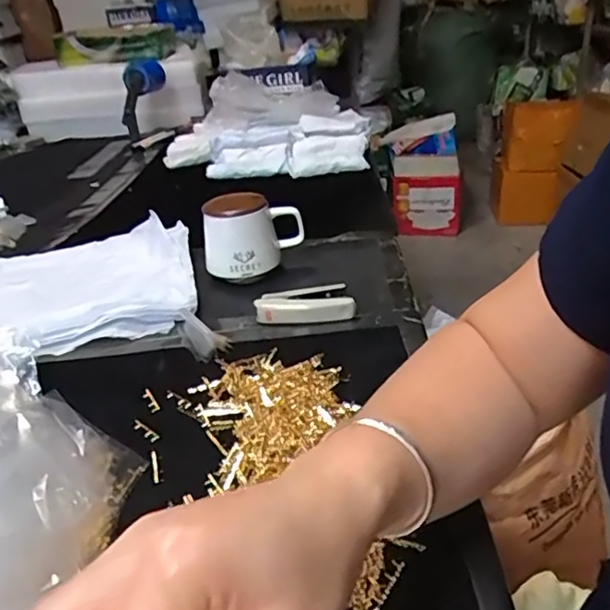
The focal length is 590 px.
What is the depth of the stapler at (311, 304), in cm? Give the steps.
Edges: (256, 312), (354, 300)
True size ≈ 10.4 cm
Apparent size = √((354 - 256)² + (312 - 300)²) = 99 px
Depth = focal length × true size / apparent size = 590 × 10.4 / 99 = 62.0 cm
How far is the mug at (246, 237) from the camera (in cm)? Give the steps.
Edges: (203, 236), (304, 236)
True size ≈ 12.1 cm
Apparent size = 304 - 203 = 101 px
Depth = focal length × true size / apparent size = 590 × 12.1 / 101 = 70.7 cm
